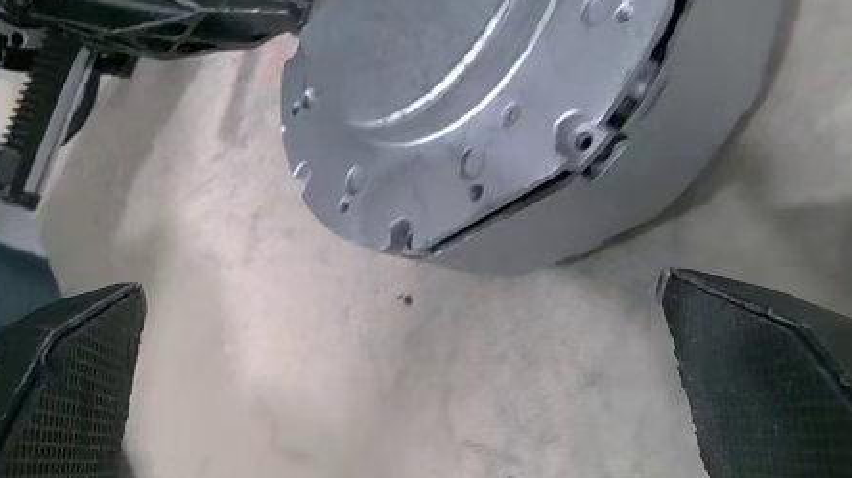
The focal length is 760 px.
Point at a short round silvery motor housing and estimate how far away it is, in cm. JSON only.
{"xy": [542, 33], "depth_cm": 11.0}
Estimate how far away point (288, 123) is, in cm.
16.1
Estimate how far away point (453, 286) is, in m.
0.164
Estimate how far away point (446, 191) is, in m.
0.121
